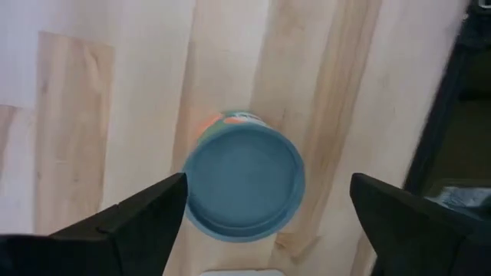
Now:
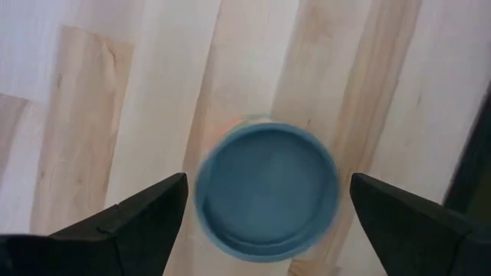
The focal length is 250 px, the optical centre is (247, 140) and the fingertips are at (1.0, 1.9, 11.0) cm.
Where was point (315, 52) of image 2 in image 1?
[288, 44]
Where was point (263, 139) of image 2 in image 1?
[239, 137]
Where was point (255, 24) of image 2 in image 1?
[230, 21]
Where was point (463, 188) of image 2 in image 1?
[421, 166]
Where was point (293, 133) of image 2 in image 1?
[264, 131]
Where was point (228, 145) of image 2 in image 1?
[207, 144]
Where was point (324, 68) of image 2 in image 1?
[297, 59]
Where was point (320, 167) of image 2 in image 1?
[289, 158]
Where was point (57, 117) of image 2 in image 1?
[47, 121]
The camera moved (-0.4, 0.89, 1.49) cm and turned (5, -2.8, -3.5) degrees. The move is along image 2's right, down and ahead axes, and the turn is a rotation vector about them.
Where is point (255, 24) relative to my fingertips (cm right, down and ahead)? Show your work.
Same point in image 1: (230, 21)
Lens distortion: small
Without the rotation = (230, 21) rotated by (-5, 2.8, 3.5) degrees = (249, 46)
Parallax in y = 46 - 24 = 22 px
Pixels from centre = 46 - 140 = -94 px
Depth = (focal length * move down - pixels from centre * move ahead) / parallax = (250 * 0.89 - (-94) * 1.49) / 22 = (222.5 - (-140.06)) / 22 = 362.56 / 22 = 16.5 cm
Right of the camera = (x - centre x) * depth / focal length = (255 - 247) * 16.5 / 250 = 0.5 cm
Down from the camera = (y - centre y) * depth / focal length = (24 - 140) * 16.5 / 250 = -7.7 cm
From the fingertips = (right, down, depth) - fingertips = (0.5, -7.7, 16.5) - (1.0, 1.9, 11.0) = (-0.5, -9.6, 5.5) cm
Would closing now pinch that exact spot? no
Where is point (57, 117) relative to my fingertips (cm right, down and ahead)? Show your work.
Same point in image 1: (47, 121)
Lens distortion: small
Without the rotation = (47, 121) rotated by (-5, 2.8, 3.5) degrees = (68, 132)
Parallax in y = 132 - 117 = 15 px
Pixels from centre = 132 - 140 = -8 px
Depth = (focal length * move down - pixels from centre * move ahead) / parallax = (250 * 0.89 - (-8) * 1.49) / 15 = (222.5 - (-11.92)) / 15 = 234.42 / 15 = 15.6 cm
Right of the camera = (x - centre x) * depth / focal length = (57 - 247) * 15.6 / 250 = -11.9 cm
Down from the camera = (y - centre y) * depth / focal length = (117 - 140) * 15.6 / 250 = -1.4 cm
From the fingertips = (right, down, depth) - fingertips = (-11.9, -1.4, 15.6) - (1.0, 1.9, 11.0) = (-12.9, -3.3, 4.6) cm
Would closing now pinch that exact spot? no
